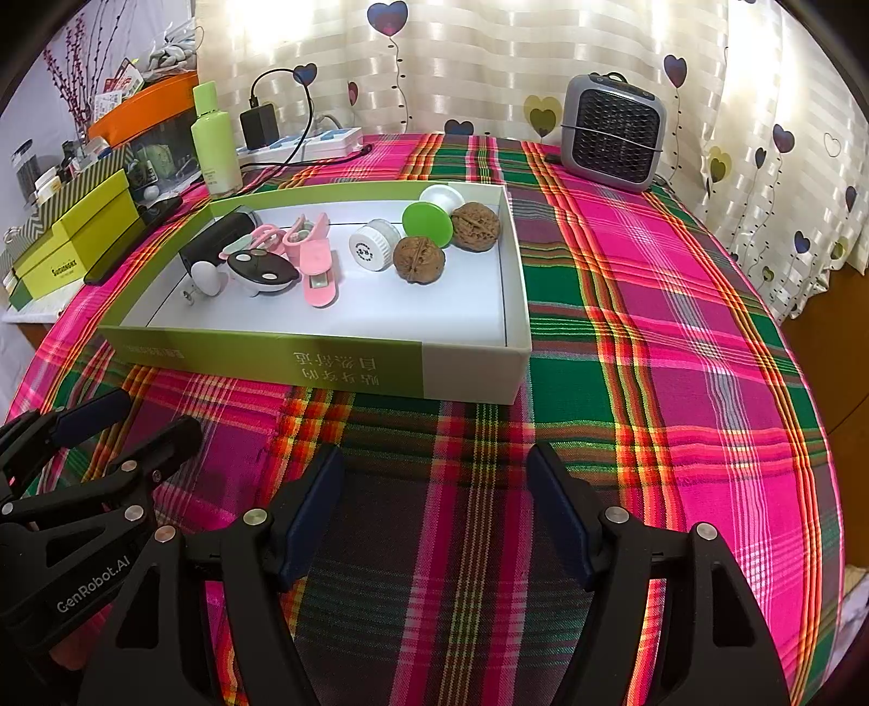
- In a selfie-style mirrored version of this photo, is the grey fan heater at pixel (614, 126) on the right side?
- no
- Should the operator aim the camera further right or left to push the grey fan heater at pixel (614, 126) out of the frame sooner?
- left
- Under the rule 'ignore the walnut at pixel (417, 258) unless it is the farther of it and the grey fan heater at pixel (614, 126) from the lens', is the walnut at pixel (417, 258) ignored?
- yes
